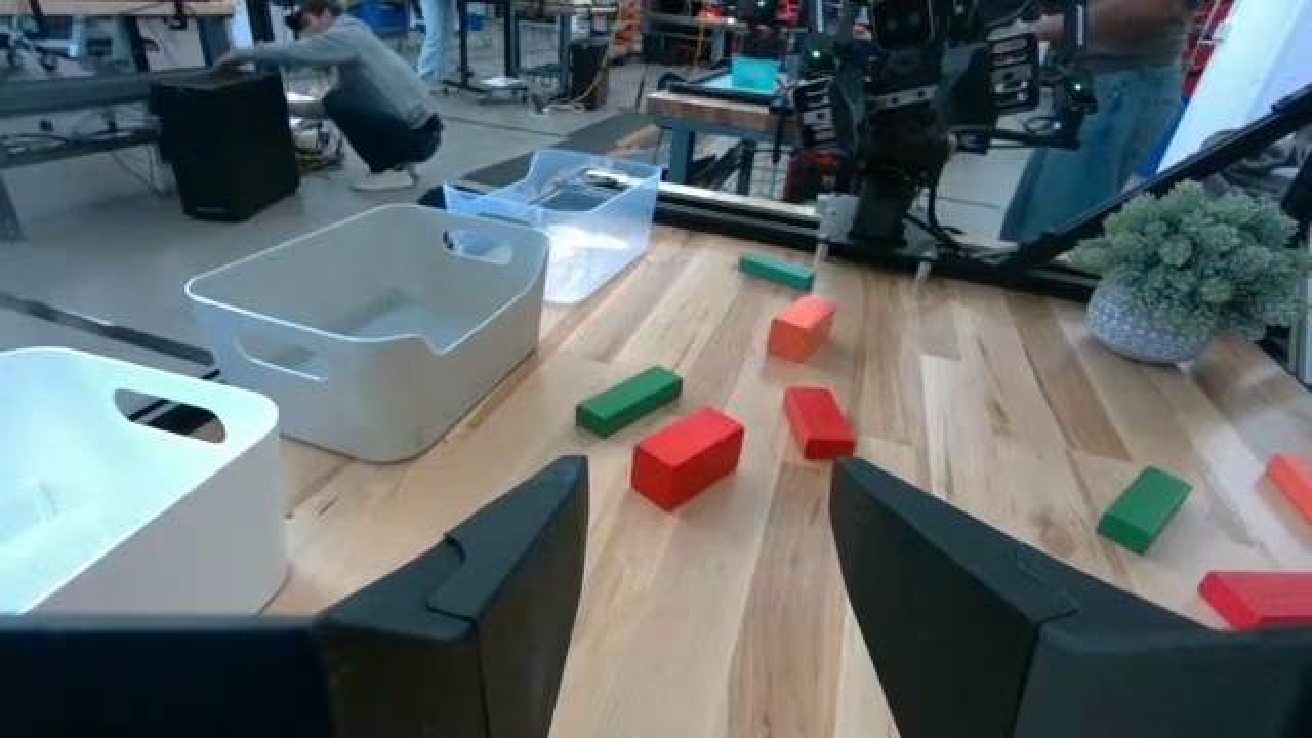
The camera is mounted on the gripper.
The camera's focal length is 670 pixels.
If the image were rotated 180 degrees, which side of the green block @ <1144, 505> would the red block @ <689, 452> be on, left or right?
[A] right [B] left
A

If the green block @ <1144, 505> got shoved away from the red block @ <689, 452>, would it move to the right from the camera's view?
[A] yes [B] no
A

